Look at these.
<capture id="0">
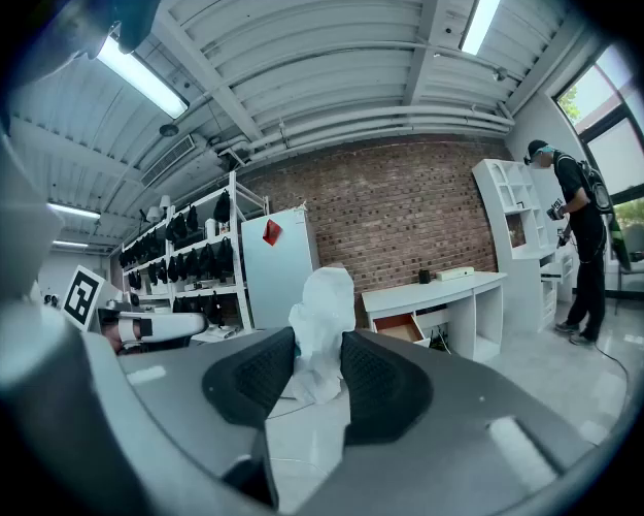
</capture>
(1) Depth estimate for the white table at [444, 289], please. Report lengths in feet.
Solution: 3.4
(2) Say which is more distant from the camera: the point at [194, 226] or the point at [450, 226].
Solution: point at [450, 226]
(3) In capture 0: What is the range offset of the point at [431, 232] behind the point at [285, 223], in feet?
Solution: 1.3
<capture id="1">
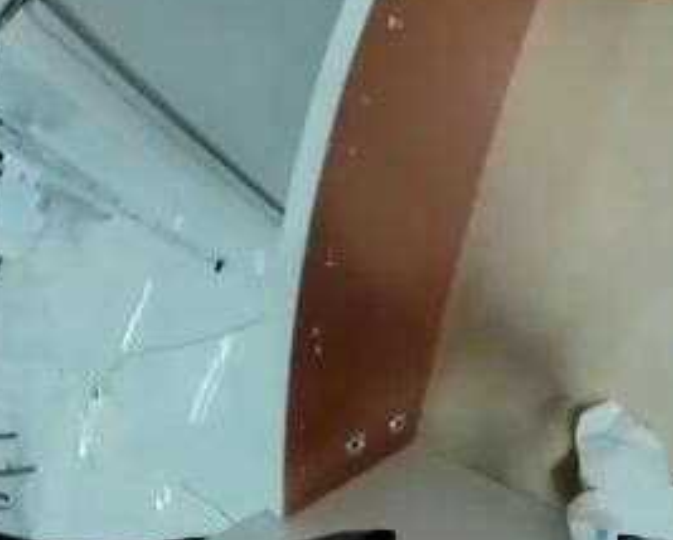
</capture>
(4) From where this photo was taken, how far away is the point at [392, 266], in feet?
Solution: 0.5
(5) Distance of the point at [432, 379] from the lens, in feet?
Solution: 0.7
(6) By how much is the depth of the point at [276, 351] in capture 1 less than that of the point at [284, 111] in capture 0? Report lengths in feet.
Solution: 4.1
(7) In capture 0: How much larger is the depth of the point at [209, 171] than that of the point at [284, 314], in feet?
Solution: 2.0
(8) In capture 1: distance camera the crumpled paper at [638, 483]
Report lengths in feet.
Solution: 0.4
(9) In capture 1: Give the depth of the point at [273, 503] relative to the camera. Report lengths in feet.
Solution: 0.5
